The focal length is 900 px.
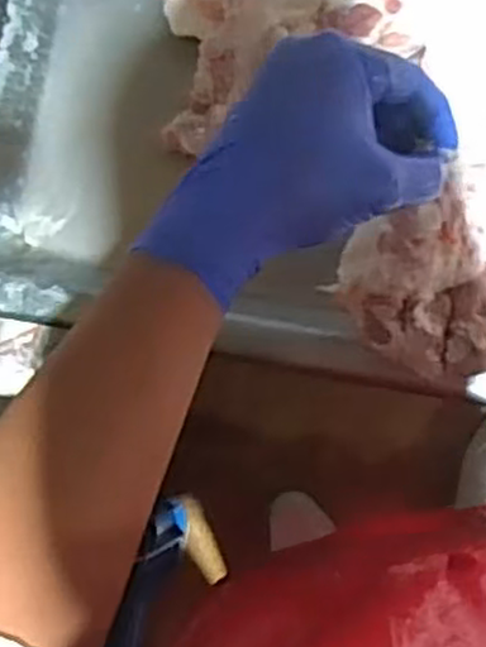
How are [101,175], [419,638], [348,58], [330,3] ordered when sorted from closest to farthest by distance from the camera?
1. [419,638]
2. [348,58]
3. [330,3]
4. [101,175]

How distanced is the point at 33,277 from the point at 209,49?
18.6 cm

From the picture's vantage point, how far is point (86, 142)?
620 mm

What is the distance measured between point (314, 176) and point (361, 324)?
15.7 centimetres

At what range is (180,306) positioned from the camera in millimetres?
387

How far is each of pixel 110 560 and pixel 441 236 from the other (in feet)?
0.788

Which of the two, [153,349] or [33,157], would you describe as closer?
[153,349]

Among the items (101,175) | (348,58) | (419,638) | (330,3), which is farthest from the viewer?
(101,175)

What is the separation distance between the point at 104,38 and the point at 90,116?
0.057 metres

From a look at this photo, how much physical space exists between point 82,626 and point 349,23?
0.378m

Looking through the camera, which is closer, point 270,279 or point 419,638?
point 419,638

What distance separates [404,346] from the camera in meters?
0.521

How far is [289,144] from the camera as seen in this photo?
1.283 ft

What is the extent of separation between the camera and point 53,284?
58.7 centimetres

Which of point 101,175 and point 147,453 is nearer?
point 147,453

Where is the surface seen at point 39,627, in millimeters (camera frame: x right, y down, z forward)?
(-74, 111, 330)

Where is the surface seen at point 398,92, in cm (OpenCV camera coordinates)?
(6.9, -10.3, 39.8)

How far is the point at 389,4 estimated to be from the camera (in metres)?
0.543

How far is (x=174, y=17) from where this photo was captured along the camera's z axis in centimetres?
60.6

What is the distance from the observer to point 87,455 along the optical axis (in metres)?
0.354

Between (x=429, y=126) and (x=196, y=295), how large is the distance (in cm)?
14.1

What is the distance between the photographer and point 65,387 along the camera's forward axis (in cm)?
35.3

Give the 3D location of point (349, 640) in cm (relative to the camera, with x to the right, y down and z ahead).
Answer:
(4.3, 12.8, 36.2)
